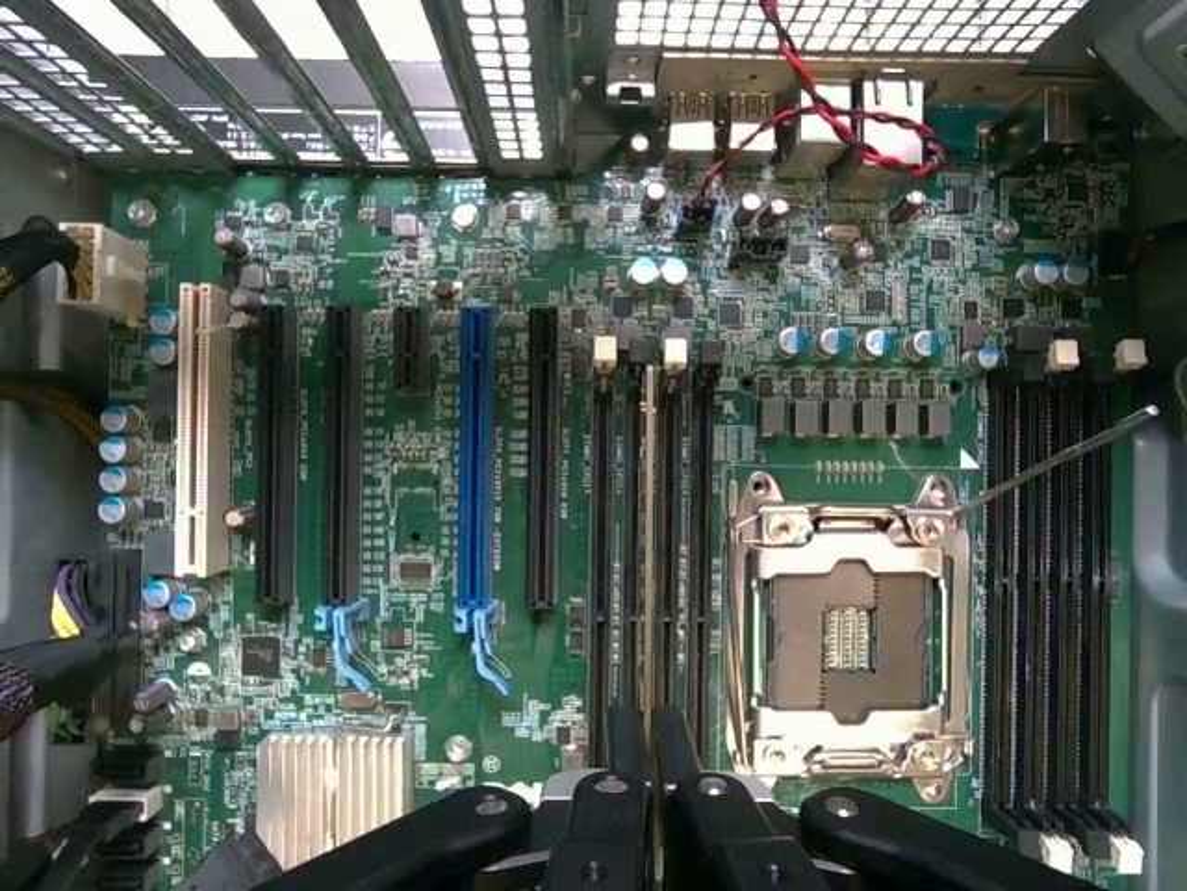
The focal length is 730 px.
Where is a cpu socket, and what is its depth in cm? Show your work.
Position in the image: (850, 632)
Edge pixels: (726, 637), (969, 637)
Apparent size = 969 - 726 = 243 px
Real size ≈ 7.8 cm
Distance from the camera = focal length · real size / apparent size = 730 · 7.8 / 243 = 23.4 cm
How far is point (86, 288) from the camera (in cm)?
20.2
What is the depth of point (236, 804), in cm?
22.6
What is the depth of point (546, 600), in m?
0.220
